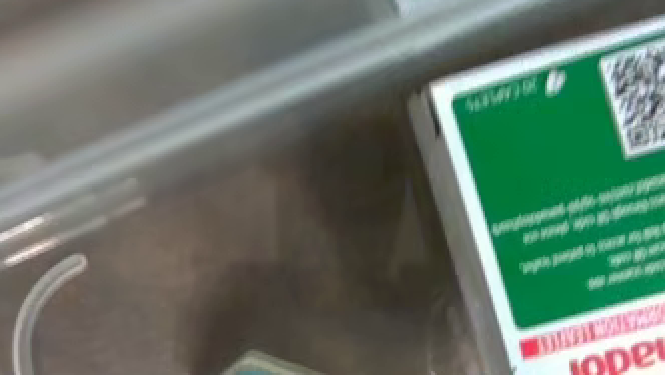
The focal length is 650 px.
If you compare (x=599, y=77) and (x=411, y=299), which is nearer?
(x=599, y=77)

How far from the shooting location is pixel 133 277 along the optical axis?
0.128 metres

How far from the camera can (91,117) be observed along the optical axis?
0.411ft

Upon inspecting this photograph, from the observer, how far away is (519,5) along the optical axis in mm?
122

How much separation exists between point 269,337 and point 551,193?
0.204ft

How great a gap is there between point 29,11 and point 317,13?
2.21 inches

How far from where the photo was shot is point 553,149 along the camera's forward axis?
0.096m

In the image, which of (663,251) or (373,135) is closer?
(663,251)

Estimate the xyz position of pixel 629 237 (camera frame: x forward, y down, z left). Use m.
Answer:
(0.095, 0.007, -0.042)

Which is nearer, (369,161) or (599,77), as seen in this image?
(599,77)

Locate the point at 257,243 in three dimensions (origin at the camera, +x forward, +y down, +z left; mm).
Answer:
(127, 11, 15)

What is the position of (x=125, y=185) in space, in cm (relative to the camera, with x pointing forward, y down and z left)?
(12.6, 0.0, 4.1)

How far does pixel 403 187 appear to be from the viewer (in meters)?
0.126

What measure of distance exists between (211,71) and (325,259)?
42 millimetres

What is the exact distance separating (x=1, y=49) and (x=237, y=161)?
0.170ft

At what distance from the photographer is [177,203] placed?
0.126 meters

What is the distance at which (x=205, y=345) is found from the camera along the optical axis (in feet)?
0.423

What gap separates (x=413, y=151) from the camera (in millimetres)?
125

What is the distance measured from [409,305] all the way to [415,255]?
0.033 ft

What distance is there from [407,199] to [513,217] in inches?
1.27

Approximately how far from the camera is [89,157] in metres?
0.126
